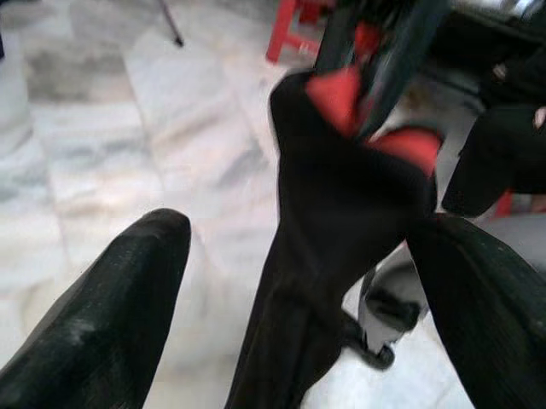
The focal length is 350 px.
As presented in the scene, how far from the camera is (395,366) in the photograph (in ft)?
2.672

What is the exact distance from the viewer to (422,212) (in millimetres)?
102

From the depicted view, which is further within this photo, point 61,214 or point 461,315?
point 61,214

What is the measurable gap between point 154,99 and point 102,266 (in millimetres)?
1171

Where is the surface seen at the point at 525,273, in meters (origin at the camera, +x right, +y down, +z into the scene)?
(0.047, 0.013, 0.064)

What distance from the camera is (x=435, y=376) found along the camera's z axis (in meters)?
0.814

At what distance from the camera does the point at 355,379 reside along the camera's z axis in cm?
78.9

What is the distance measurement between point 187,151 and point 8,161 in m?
0.485

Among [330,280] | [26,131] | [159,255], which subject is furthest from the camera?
[26,131]

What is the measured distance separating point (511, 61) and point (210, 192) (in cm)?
87.8

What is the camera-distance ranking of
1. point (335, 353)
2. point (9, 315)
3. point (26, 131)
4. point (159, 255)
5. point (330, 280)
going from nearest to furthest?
1. point (159, 255)
2. point (330, 280)
3. point (335, 353)
4. point (9, 315)
5. point (26, 131)

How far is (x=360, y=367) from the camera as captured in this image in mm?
803

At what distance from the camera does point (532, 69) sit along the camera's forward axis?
0.839 meters

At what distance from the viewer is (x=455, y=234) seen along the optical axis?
3.10 inches

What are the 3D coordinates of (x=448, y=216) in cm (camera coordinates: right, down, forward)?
(4.4, 0.3, 8.8)

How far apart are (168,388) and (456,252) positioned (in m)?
0.838

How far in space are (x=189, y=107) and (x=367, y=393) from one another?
0.957 meters

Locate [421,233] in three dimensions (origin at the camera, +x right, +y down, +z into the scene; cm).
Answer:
(3.9, 0.8, 9.4)

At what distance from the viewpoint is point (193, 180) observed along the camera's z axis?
39.14 inches

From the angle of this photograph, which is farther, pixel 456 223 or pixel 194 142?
pixel 194 142

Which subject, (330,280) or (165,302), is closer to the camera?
(165,302)

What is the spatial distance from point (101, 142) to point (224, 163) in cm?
36.5

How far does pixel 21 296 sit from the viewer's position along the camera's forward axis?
794 mm
